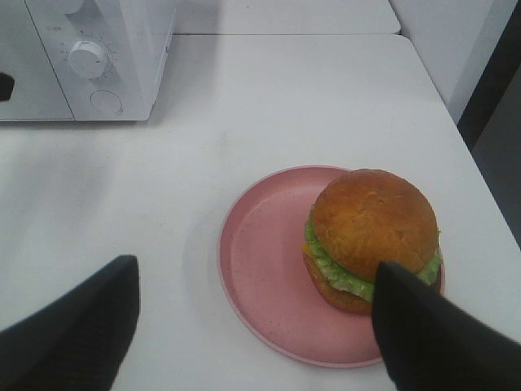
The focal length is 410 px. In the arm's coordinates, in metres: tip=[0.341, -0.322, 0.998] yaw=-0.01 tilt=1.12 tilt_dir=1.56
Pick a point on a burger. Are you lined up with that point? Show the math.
Burger: at (374, 224)
Where the gripper would land if it went straight down: below the image
Gap right in the image ≈ 0.093 m
Gap up in the image ≈ 0.130 m
Image right, in the arm's axes = (cos(yaw), sin(yaw)) = (cos(-0.01), sin(-0.01)) = (1.000, -0.010)
Image up, in the arm's axes = (-sin(yaw), cos(yaw)) = (0.010, 1.000)
Move = gap right × image right + gap up × image up = 0.093 × (1.000, -0.010) + 0.130 × (0.010, 1.000) = (0.094, 0.129) m
New position = tip + move = (0.341, -0.322) + (0.094, 0.129) = (0.435, -0.193) m
Distance to move = √(0.094² + 0.129²) = 0.160 m
Lined up (within 0.02 m)? 0.160 ≥ 0.02, so no
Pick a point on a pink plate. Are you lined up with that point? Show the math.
Pink plate: at (260, 245)
Where the gripper would land if it went straight down: below the image
Gap right in the image ≈ 0.008 m
Gap up in the image ≈ 0.172 m
Image right, in the arm's axes = (cos(yaw), sin(yaw)) = (cos(-0.01), sin(-0.01)) = (1.000, -0.010)
Image up, in the arm's axes = (-sin(yaw), cos(yaw)) = (0.010, 1.000)
Move = gap right × image right + gap up × image up = 0.008 × (1.000, -0.010) + 0.172 × (0.010, 1.000) = (0.010, 0.172) m
New position = tip + move = (0.341, -0.322) + (0.010, 0.172) = (0.351, -0.150) m
Distance to move = √(0.010² + 0.172²) = 0.172 m
Lined up (within 0.02 m)? 0.172 ≥ 0.02, so no
